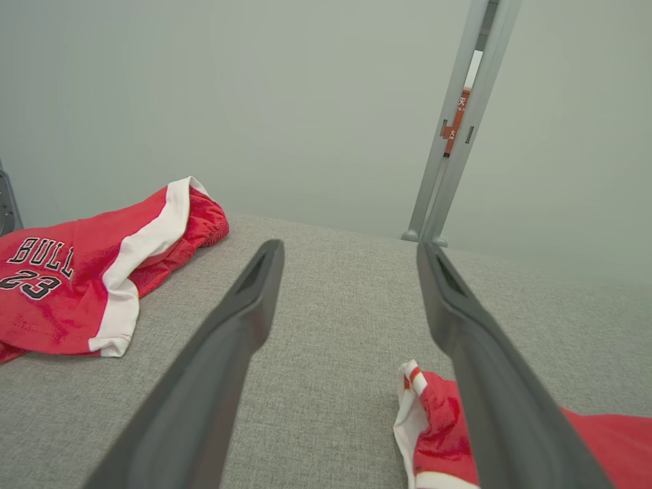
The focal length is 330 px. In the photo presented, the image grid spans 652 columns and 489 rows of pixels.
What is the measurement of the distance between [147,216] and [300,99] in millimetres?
441

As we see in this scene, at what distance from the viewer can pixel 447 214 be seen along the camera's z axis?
0.765 meters

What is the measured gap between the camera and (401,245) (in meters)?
0.463

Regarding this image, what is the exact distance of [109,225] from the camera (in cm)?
31.9

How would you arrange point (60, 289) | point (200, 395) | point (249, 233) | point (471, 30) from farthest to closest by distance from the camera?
point (471, 30)
point (249, 233)
point (60, 289)
point (200, 395)

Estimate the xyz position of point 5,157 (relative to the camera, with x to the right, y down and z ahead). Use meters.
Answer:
(-0.758, -0.205, 0.775)

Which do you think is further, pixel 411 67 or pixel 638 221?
pixel 638 221

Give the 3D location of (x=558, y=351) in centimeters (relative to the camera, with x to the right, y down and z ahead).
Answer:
(21.7, 10.0, 30.1)

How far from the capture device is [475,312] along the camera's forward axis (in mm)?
78

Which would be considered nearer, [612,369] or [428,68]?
[612,369]

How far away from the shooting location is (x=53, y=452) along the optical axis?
0.619 ft

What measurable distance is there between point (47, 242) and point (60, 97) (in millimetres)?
611

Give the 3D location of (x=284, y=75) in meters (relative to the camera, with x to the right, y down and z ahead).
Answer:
(-0.082, -0.338, 0.655)

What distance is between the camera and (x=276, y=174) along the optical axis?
29.83 inches

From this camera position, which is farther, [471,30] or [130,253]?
[471,30]

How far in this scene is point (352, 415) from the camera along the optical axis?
0.743 ft

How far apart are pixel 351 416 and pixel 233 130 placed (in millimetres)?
646

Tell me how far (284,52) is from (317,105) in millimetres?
116

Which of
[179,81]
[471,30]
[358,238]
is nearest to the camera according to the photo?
[358,238]

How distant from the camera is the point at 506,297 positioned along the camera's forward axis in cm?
36.8

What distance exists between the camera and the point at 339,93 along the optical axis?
665mm

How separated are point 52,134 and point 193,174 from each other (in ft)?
1.072

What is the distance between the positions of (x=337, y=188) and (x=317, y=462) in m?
0.621
